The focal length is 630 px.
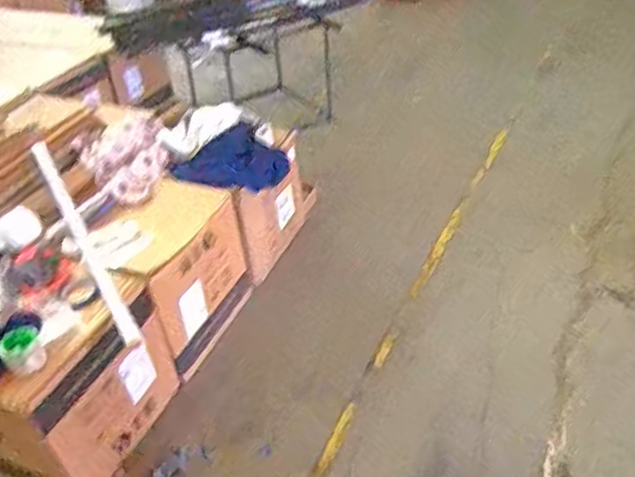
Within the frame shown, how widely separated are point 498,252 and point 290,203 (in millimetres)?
713

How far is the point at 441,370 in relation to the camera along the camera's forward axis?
171.4cm

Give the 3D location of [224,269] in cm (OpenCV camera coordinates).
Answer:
(-27.3, 9.1, 185.1)

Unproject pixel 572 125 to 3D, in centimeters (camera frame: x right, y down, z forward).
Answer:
(102.9, -45.4, 252.6)

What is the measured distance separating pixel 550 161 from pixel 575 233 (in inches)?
16.17

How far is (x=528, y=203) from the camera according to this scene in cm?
224.3

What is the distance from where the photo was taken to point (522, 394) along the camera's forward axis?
65.03 inches

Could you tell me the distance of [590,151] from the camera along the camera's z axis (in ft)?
7.871

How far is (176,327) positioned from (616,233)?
1.430m

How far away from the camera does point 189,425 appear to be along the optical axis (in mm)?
1656

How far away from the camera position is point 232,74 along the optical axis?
283.4cm

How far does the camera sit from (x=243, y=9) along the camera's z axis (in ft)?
8.701

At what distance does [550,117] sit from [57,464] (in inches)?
85.90

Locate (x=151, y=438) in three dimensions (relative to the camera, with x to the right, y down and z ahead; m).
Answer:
(-0.429, 0.516, 1.626)

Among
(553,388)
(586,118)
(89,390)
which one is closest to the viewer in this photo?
(89,390)

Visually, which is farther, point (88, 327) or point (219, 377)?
point (219, 377)

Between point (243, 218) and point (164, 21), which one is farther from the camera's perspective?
point (164, 21)

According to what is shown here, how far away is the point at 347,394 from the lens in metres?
1.709

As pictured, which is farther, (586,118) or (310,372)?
(586,118)

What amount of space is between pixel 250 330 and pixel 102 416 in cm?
53.1

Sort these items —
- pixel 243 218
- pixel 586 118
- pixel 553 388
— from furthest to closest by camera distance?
pixel 586 118
pixel 243 218
pixel 553 388

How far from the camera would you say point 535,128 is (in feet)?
8.402

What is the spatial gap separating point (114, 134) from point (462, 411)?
135.6 centimetres
